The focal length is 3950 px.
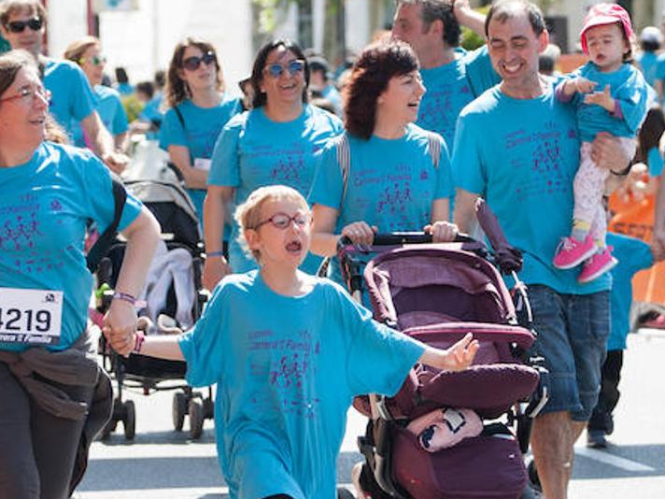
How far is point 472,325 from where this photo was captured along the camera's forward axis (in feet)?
43.4

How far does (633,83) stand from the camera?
560 inches

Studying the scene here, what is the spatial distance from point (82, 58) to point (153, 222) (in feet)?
37.1

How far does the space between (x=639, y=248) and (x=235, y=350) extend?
7928 millimetres

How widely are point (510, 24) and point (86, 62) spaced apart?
9.42 metres

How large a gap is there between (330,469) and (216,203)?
5547mm

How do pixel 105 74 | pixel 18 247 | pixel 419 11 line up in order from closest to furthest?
pixel 18 247, pixel 419 11, pixel 105 74

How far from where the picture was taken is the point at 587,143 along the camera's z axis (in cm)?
1433

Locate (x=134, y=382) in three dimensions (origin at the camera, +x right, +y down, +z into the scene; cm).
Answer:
(-102, 69, 2036)

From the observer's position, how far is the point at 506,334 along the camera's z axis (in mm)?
13234

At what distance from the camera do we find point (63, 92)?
67.9 feet

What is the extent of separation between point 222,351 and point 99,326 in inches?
18.7

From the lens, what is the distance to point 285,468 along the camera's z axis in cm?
1160

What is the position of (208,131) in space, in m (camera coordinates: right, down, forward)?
(-0.64, -0.61, 20.34)

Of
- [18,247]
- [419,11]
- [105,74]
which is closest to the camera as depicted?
[18,247]

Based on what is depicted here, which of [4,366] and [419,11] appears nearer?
[4,366]

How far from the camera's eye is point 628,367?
25.0m

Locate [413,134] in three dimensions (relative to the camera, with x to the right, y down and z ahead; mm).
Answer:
(299, -427, 14643)

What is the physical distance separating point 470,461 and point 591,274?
60.5 inches

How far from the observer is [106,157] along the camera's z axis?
1901cm

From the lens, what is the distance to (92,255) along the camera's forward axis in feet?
38.8

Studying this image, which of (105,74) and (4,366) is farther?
(105,74)

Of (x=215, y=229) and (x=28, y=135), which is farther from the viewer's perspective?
(x=215, y=229)
